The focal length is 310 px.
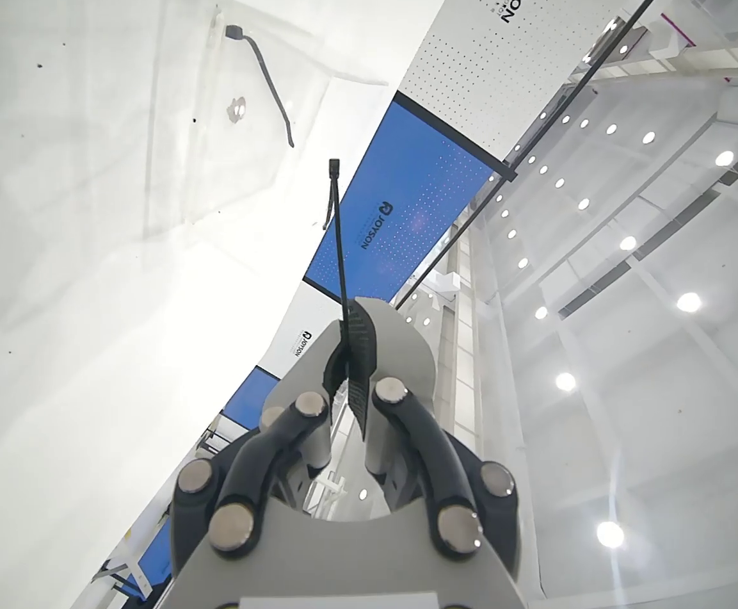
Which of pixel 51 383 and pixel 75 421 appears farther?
pixel 75 421

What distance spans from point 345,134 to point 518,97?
1937 millimetres

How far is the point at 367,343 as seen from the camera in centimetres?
10.3

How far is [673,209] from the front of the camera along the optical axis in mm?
2975

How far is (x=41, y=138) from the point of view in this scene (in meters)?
0.07

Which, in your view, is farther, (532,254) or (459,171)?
(532,254)

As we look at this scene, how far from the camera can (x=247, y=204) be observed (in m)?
0.22

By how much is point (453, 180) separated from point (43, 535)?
2.06 m

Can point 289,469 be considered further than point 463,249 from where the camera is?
No

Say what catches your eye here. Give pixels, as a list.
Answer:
- clear plate (201, 158)
- thin black zip tie (336, 242)

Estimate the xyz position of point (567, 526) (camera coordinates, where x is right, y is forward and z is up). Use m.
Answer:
(1.818, 2.704, -2.051)

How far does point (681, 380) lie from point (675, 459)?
62.2 cm

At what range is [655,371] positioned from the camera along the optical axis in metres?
2.59

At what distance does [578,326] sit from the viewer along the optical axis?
135.86 inches

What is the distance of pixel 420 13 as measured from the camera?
0.30 m

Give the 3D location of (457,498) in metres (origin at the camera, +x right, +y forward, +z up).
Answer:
(0.018, 0.062, -0.041)

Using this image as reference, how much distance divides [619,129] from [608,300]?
267.4 centimetres

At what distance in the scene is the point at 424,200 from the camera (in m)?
1.99
